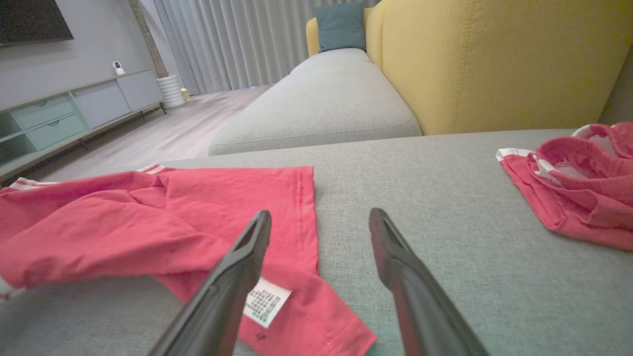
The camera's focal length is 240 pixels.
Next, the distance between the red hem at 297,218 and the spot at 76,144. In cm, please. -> 301.2 centimeters.
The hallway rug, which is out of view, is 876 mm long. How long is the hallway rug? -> 876 mm
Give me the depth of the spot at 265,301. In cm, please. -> 15.0 centimeters.
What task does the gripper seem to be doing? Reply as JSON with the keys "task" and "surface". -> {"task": "handling or folding clothes", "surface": "sofa seat"}
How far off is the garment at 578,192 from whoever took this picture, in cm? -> 17.4 centimeters.
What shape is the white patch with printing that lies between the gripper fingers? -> It is roughly rectangular.
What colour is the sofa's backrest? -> Mustard yellow
